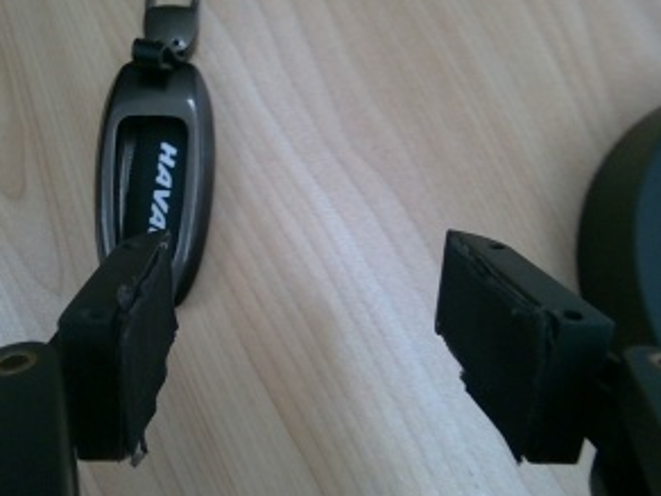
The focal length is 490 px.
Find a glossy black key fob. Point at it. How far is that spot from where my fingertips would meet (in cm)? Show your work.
Where the fingertips would meet: at (302, 275), depth ≈ 11.2 cm
Glossy black key fob: at (157, 141), depth ≈ 17.2 cm
Ahead = object depth - fingertip depth = 17.2 - 11.2 = 6.0 cm
Right of the fingertips ≈ -4.6 cm
Down from the fingertips ≈ -4.2 cm
Straight-line distance = √(ahead² + right² + down²) = √(6.0² + (-4.6)² + (-4.2)²) = 8.6 cm
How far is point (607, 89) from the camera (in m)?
0.190
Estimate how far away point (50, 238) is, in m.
0.181
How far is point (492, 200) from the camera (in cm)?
18.2
